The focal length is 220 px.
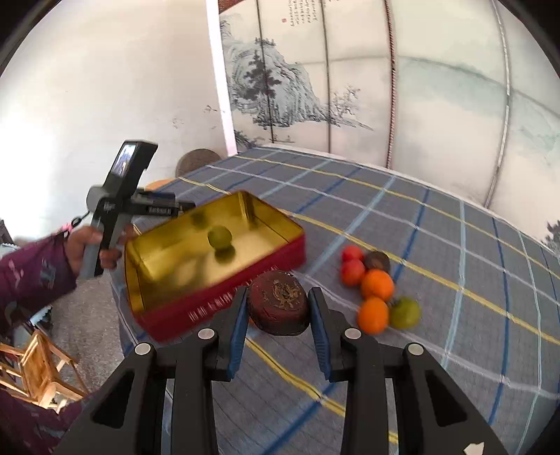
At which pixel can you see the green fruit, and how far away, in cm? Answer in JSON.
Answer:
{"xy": [220, 237], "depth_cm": 31.0}

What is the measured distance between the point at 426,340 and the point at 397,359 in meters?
0.182

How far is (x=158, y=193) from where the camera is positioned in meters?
0.349

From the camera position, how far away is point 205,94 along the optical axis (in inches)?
58.46

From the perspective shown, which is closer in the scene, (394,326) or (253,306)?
(253,306)

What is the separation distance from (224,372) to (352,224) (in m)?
0.336

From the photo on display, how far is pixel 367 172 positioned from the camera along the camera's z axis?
54.0 cm

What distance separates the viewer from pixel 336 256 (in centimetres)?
30.0

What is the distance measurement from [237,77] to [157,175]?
3.432ft

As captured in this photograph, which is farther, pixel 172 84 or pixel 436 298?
pixel 172 84

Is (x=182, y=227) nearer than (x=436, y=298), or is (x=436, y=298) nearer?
(x=436, y=298)

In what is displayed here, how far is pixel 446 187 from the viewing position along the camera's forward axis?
0.681 meters

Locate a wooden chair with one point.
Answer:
[35, 367]

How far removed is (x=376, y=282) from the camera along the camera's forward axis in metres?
0.216

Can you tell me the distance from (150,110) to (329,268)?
1.759 m

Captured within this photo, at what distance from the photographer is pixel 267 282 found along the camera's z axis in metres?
0.112

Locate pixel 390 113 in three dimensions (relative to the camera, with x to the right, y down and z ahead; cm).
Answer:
(47.3, -53.0, 71.1)

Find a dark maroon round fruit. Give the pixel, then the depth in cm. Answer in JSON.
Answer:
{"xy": [278, 308], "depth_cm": 10.2}

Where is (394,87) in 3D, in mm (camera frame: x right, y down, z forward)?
(468, -611, 620)

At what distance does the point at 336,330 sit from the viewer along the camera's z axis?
0.081 metres
